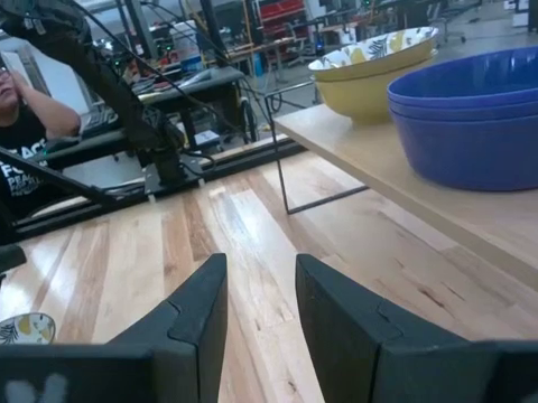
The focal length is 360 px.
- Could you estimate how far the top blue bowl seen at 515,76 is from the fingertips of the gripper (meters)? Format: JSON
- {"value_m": 0.256}
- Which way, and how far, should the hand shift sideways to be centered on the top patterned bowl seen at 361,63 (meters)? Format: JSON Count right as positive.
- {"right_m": 0.106}
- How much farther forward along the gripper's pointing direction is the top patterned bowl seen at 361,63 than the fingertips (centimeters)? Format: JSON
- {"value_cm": 24.2}
